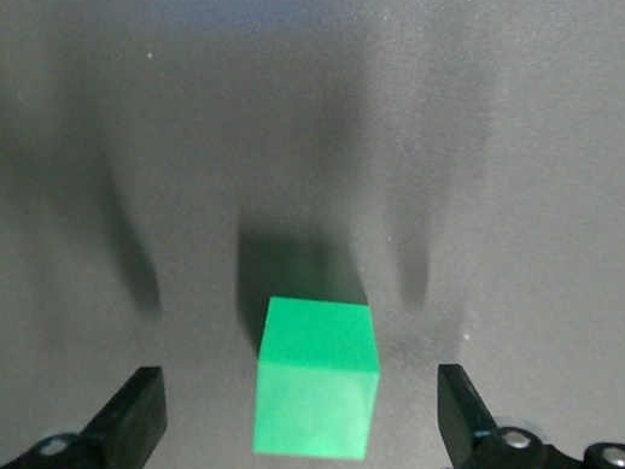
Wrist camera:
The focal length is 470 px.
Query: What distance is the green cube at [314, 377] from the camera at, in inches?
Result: Maybe 5.1 inches.
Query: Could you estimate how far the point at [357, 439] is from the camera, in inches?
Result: The camera is 5.4 inches from the point at [357, 439].
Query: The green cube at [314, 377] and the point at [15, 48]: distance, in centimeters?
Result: About 12.5 centimeters.
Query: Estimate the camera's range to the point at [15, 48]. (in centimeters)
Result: Its depth is about 13.4 centimeters.
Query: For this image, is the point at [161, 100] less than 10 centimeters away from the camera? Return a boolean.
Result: false
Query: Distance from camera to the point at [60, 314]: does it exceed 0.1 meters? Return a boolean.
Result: true
